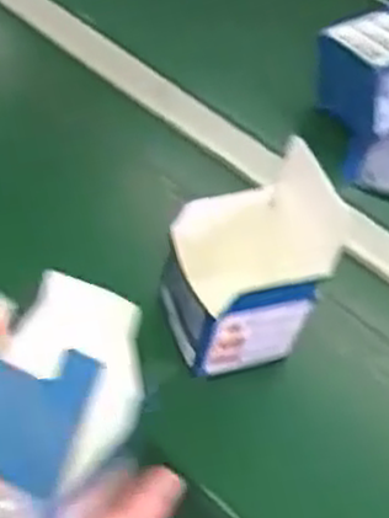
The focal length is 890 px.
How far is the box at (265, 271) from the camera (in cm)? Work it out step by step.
Endpoints: (288, 141), (286, 357)
Physical span ≈ 16.1 cm
Apparent span = √((288 - 286)² + (357 - 141)²) = 216 px
Depth = focal length · physical span / apparent span = 890 · 16.1 / 216 = 66.3 cm
